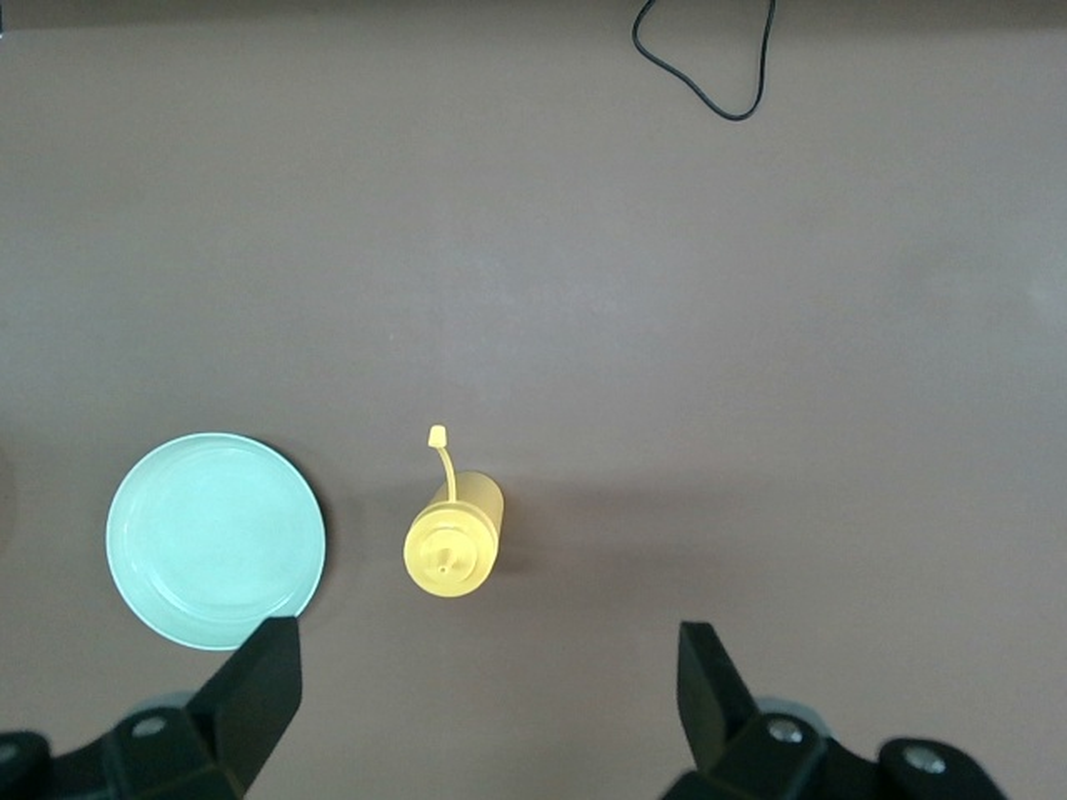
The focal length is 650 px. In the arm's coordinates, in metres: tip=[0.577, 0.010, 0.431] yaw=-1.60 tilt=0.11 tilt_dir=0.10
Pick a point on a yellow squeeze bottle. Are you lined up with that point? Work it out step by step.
Yellow squeeze bottle: pixel (454, 540)
Going straight down, the gripper lands at: (528, 463)
Error right in the picture ~ -0.046 m
Error up in the picture ~ -0.033 m
Picture right, in the arm's axes = (cos(yaw), sin(yaw)) = (cos(-1.60), sin(-1.60)) = (-0.029, -1.000)
Picture up, in the arm's axes = (-sin(yaw), cos(yaw)) = (1.000, -0.029)
Move = error right * picture right + error up * picture up = -0.046 * (-0.029, -1.000) + (-0.033) * (1.000, -0.029) = (-0.032, 0.047) m
New position = tip + move = (0.577, 0.010) + (-0.032, 0.047) = (0.545, 0.057) m
Distance to move = sqrt((-0.032)**2 + 0.047**2) = 0.057 m
Lined up (within 0.02 m)? 0.057 >= 0.02, so no
